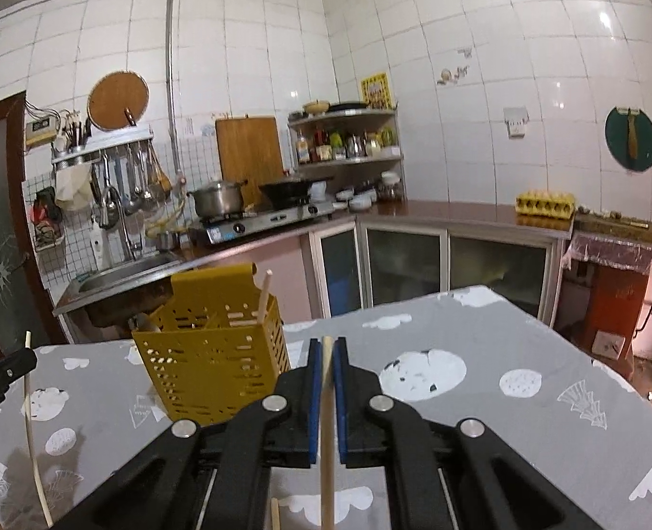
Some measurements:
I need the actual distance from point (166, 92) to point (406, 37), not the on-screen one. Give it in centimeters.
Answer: 157.2 centimeters
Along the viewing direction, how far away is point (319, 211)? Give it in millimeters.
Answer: 1524 millimeters
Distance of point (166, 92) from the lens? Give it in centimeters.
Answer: 130.8 centimeters
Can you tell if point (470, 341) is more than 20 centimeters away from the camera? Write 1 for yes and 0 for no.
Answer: 1
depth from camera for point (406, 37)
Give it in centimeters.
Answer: 149.9 centimeters
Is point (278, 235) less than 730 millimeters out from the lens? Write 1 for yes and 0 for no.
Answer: 0
